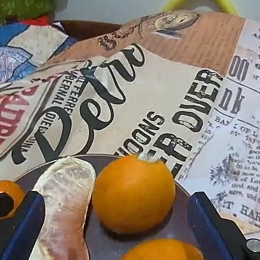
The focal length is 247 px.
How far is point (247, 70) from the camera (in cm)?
35.8
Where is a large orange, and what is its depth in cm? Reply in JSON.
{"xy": [133, 192], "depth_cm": 17.0}
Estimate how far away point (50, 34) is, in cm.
85.6
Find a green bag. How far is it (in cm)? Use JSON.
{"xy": [2, 2], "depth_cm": 117.6}
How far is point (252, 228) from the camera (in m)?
0.183
